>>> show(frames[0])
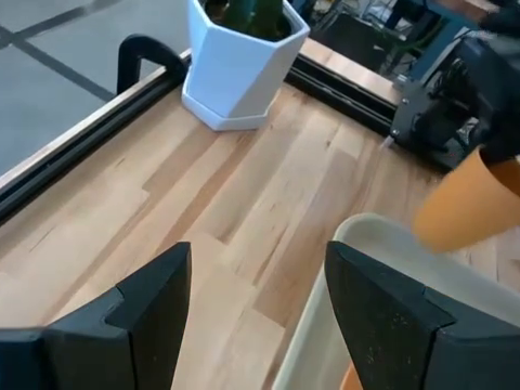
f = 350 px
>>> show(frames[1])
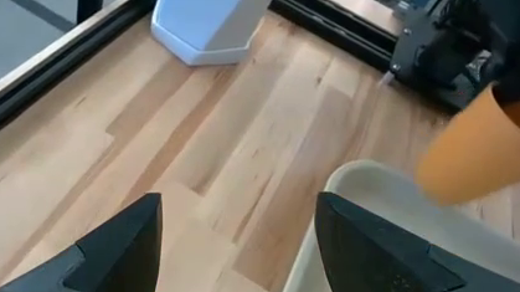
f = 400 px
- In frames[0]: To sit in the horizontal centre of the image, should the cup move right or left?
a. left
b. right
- a.
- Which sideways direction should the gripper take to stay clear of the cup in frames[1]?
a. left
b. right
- a.
